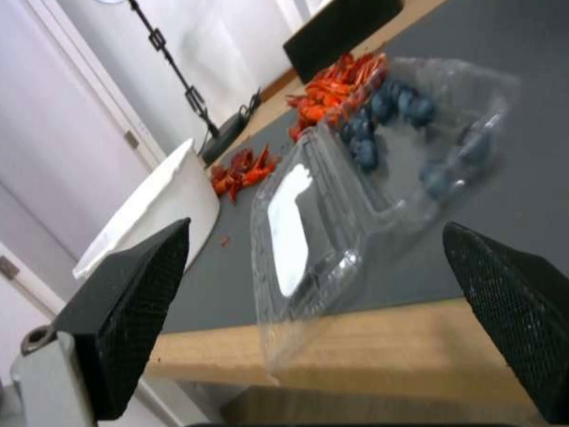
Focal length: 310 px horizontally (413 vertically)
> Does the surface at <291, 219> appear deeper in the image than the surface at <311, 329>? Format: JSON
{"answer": true}
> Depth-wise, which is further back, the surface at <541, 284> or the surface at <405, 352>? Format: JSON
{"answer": "surface at <405, 352>"}
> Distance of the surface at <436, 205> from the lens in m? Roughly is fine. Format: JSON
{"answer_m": 0.21}
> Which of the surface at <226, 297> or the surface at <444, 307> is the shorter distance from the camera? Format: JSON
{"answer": "surface at <444, 307>"}
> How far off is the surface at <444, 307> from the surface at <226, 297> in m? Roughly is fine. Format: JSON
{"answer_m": 0.22}
